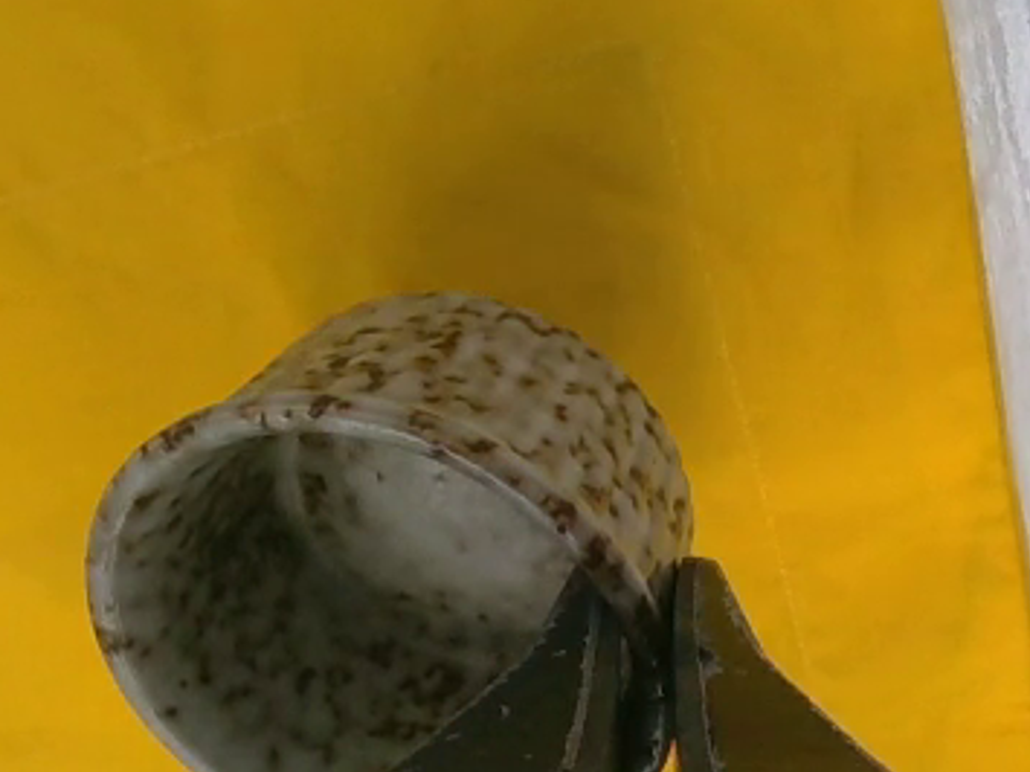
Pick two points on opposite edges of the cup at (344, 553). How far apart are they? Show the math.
Physical size ≈ 7.4 cm
Opposite edges: (117, 681), (636, 390)
Size in pixels = √((636 - 117)² + (681 - 390)²) = 595 px
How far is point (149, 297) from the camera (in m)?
0.182
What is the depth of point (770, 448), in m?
0.194
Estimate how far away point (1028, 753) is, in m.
0.233
